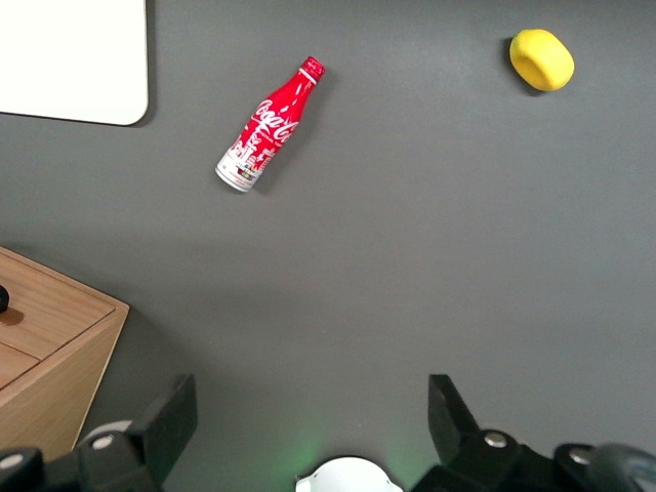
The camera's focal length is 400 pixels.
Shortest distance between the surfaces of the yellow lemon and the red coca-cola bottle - 225 millimeters
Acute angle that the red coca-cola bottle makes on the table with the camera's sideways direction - 51 degrees
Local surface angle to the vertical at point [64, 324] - 0 degrees
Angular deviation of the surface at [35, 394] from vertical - 0 degrees
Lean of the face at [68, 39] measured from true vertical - 89 degrees
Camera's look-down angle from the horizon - 74 degrees
